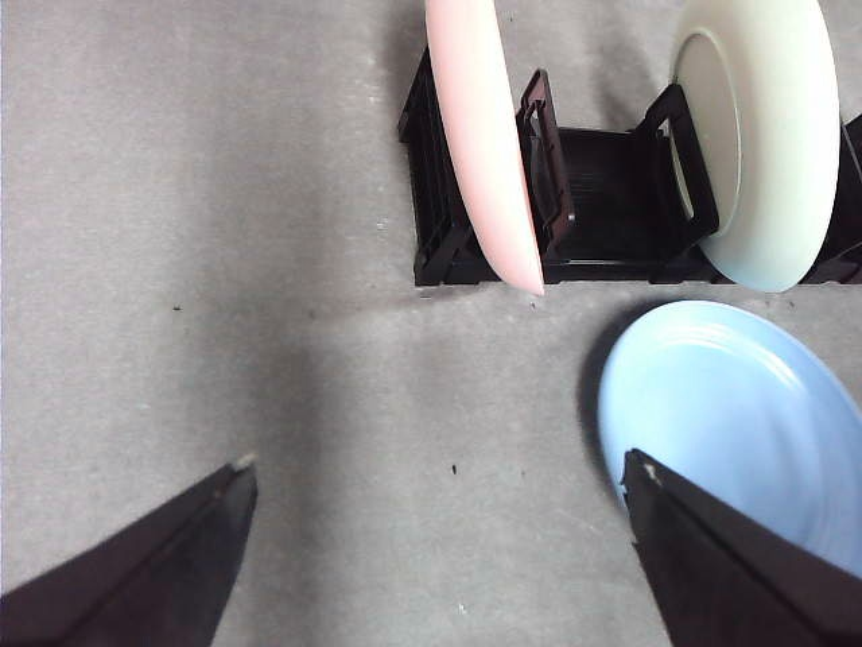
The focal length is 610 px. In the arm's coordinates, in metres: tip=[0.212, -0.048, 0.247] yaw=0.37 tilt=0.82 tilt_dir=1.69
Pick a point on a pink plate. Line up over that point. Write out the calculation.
Pink plate: pixel (481, 148)
Spot straight below the gripper: (335, 556)
Error right in the picture ≈ 0.035 m
Error up in the picture ≈ 0.146 m
Picture right, in the arm's axes = (cos(yaw), sin(yaw)) = (cos(0.37), sin(0.37)) = (0.932, 0.362)
Picture up, in the arm's axes = (-sin(yaw), cos(yaw)) = (-0.362, 0.932)
Move = error right × picture right + error up × picture up = 0.035 × (0.932, 0.362) + 0.146 × (-0.362, 0.932) = (-0.020, 0.149) m
Target = tip + move = (0.212, -0.048) + (-0.020, 0.149) = (0.192, 0.101) m
Distance to move = √((-0.020)² + 0.149²) = 0.150 m
Lined up before moving (within 0.02 m)? 0.150 ≥ 0.02, so no
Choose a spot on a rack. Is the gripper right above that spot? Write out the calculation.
Rack: pixel (606, 202)
Spot straight below the gripper: (335, 556)
Error right in the picture ≈ 0.178 m
Error up in the picture ≈ 0.240 m
Picture right, in the arm's axes = (cos(yaw), sin(yaw)) = (cos(0.37), sin(0.37)) = (0.932, 0.362)
Picture up, in the arm's axes = (-sin(yaw), cos(yaw)) = (-0.362, 0.932)
Move = error right × picture right + error up × picture up = 0.178 × (0.932, 0.362) + 0.240 × (-0.362, 0.932) = (0.079, 0.288) m
Target = tip + move = (0.212, -0.048) + (0.079, 0.288) = (0.291, 0.240) m
Distance to move = √(0.079² + 0.288²) = 0.299 m
Lined up (within 0.02 m)? 0.299 ≥ 0.02, so no
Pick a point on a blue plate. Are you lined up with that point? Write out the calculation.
Blue plate: pixel (734, 405)
Spot straight below the gripper: (335, 556)
Error right in the picture ≈ 0.264 m
Error up in the picture ≈ 0.099 m
Picture right, in the arm's axes = (cos(yaw), sin(yaw)) = (cos(0.37), sin(0.37)) = (0.932, 0.362)
Picture up, in the arm's axes = (-sin(yaw), cos(yaw)) = (-0.362, 0.932)
Move = error right × picture right + error up × picture up = 0.264 × (0.932, 0.362) + 0.099 × (-0.362, 0.932) = (0.210, 0.188) m
Target = tip + move = (0.212, -0.048) + (0.210, 0.188) = (0.422, 0.140) m
Distance to move = √(0.210² + 0.188²) = 0.282 m
Lined up (within 0.02 m)? 0.282 ≥ 0.02, so no
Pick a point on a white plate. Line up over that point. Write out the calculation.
White plate: pixel (768, 134)
Spot straight below the gripper: (335, 556)
Error right in the picture ≈ 0.178 m
Error up in the picture ≈ 0.179 m
Picture right, in the arm's axes = (cos(yaw), sin(yaw)) = (cos(0.37), sin(0.37)) = (0.932, 0.362)
Picture up, in the arm's axes = (-sin(yaw), cos(yaw)) = (-0.362, 0.932)
Move = error right × picture right + error up × picture up = 0.178 × (0.932, 0.362) + 0.179 × (-0.362, 0.932) = (0.101, 0.231) m
Target = tip + move = (0.212, -0.048) + (0.101, 0.231) = (0.313, 0.183) m
Distance to move = √(0.101² + 0.231²) = 0.252 m
Lined up before moving (within 0.02 m)? 0.252 ≥ 0.02, so no
